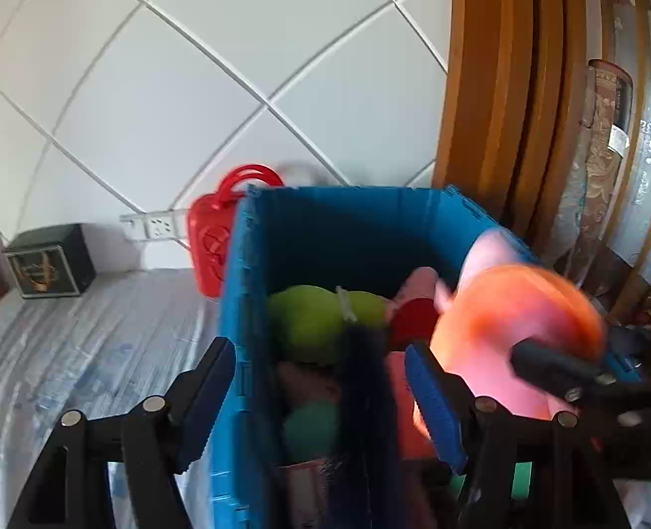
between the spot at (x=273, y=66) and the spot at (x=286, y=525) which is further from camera the spot at (x=273, y=66)
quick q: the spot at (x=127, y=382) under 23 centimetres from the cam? no
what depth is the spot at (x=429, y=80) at roughly 65.8 centimetres
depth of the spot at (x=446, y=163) roughly 68.3 centimetres
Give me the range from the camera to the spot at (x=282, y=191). roughly 52.5 centimetres
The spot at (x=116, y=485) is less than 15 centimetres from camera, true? no
